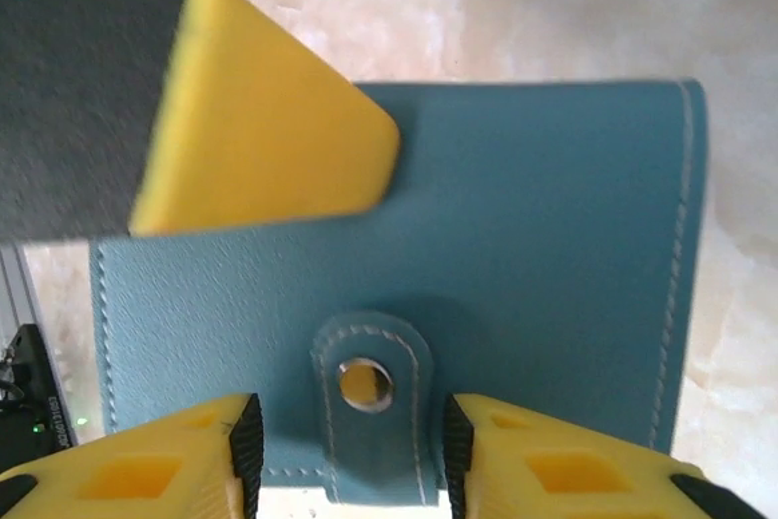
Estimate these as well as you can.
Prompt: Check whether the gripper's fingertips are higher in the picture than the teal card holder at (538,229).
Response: no

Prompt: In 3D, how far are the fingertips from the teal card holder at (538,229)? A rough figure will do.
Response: 0.05 m

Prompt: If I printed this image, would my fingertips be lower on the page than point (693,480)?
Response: no

